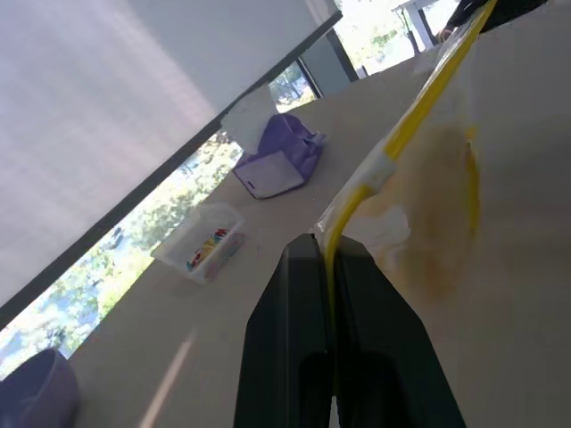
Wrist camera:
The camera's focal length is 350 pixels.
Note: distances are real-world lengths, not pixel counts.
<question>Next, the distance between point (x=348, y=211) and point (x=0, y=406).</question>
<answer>roughly 48.3 centimeters</answer>
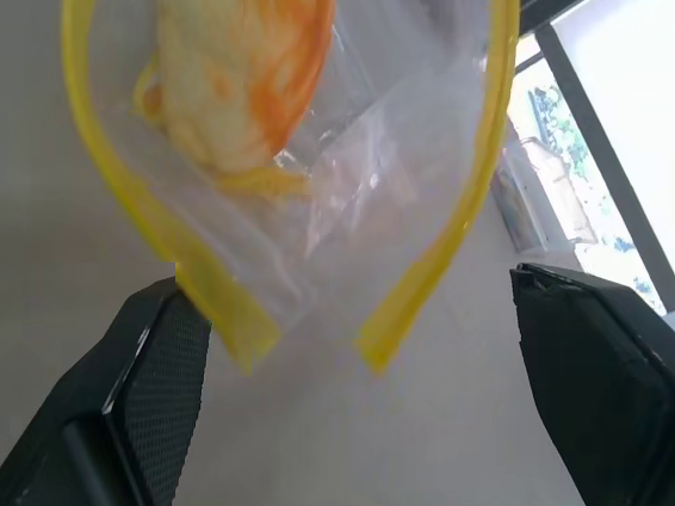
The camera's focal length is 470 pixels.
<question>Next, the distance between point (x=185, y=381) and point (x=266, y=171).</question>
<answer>roughly 7.7 centimeters</answer>
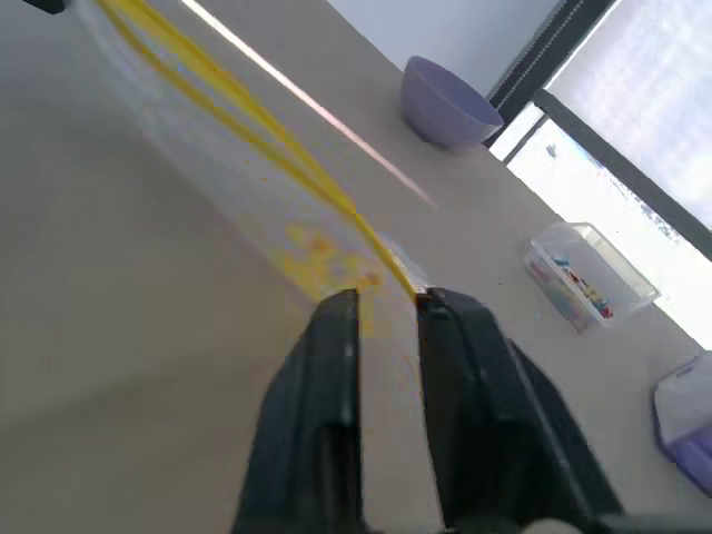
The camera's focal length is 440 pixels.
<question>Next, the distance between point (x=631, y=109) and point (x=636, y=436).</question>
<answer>roughly 62.8 centimeters</answer>
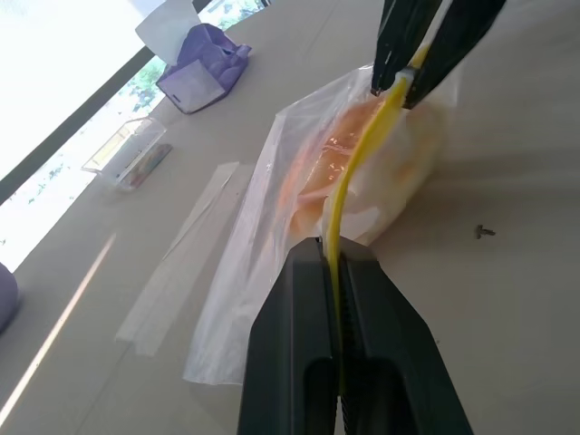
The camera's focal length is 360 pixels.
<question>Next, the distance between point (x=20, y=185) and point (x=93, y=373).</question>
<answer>roughly 63.0 centimeters</answer>
